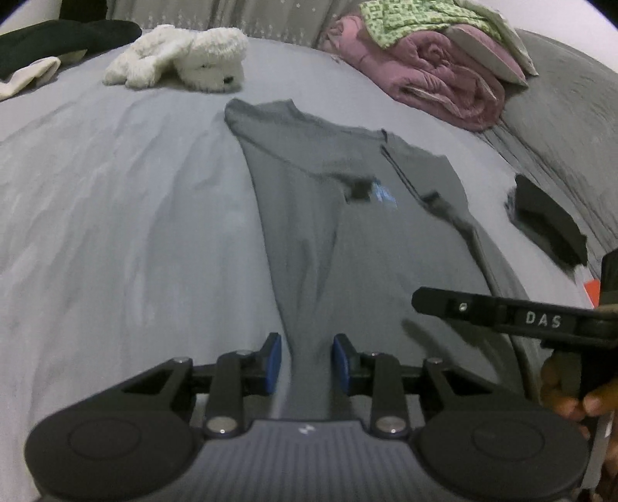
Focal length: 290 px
| the spot at (438, 331) depth (from camera) | 21 centimetres |
| the spot at (102, 200) depth (from camera) | 19 centimetres |
| the spot at (350, 152) depth (from camera) | 35 centimetres |
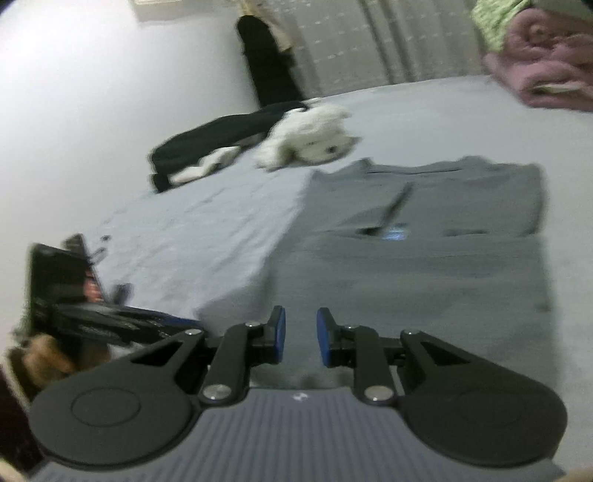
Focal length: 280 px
| the spot at (200, 111) depth (from camera) | 186 centimetres |
| the spot at (223, 93) depth (from camera) | 201 centimetres |
| the spot at (273, 294) depth (from camera) | 28 centimetres |
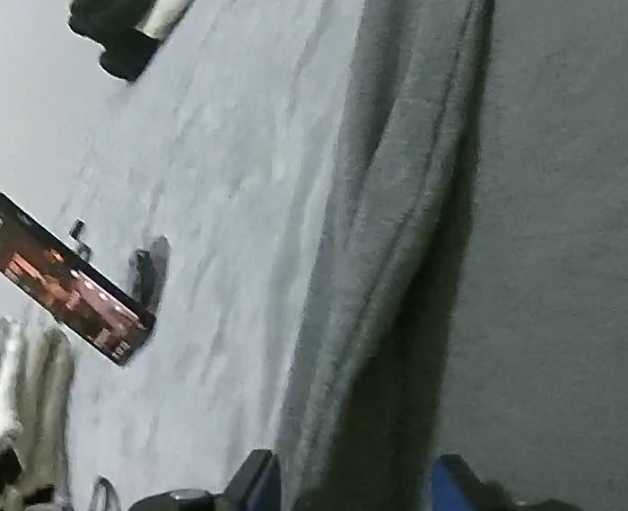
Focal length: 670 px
| the spot at (465, 129) depth (from camera) | 22 centimetres |
| the spot at (43, 234) depth (from camera) | 46 centimetres |
| the spot at (387, 353) depth (from camera) | 19 centimetres |
